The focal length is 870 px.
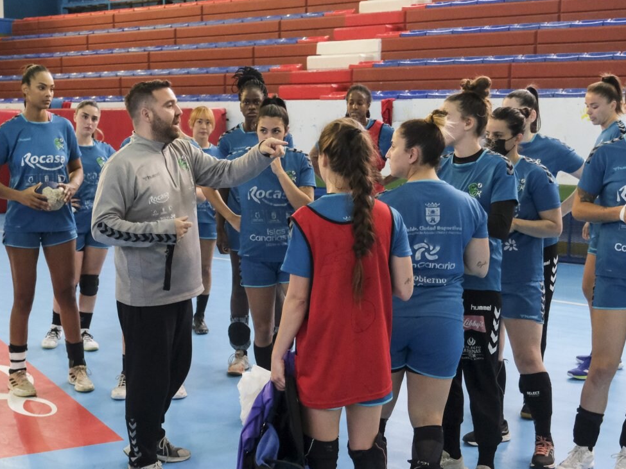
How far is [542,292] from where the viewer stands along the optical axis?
4.27m

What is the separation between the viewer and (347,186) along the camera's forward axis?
2.96 m

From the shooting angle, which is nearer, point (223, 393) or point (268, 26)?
point (223, 393)

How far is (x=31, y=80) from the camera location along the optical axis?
4.98m

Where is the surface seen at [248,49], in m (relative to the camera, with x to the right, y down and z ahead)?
(-1.17, -3.30, 15.56)

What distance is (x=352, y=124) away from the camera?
3.02 m

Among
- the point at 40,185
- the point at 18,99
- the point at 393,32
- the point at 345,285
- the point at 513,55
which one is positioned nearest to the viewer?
the point at 345,285

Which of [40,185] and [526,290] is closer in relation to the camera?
[526,290]

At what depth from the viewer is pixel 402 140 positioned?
3.32m

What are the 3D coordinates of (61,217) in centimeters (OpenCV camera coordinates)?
(-152, -10, 512)

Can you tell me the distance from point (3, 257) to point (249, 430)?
7574 millimetres

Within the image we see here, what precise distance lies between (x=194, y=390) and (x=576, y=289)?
4.86 m

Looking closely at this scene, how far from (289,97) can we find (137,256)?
32.1ft

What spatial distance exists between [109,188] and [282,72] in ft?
35.0

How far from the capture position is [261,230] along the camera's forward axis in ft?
15.7

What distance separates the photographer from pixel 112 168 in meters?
3.71

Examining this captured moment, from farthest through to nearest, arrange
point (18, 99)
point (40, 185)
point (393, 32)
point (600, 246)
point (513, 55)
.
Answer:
1. point (18, 99)
2. point (393, 32)
3. point (513, 55)
4. point (40, 185)
5. point (600, 246)

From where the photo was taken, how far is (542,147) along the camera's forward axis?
17.6 feet

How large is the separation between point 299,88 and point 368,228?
35.1 ft

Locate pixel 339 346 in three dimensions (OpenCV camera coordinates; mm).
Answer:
(88, 379, 2936)

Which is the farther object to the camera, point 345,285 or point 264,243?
point 264,243

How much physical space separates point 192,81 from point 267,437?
41.7 feet

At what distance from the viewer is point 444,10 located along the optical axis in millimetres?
13843
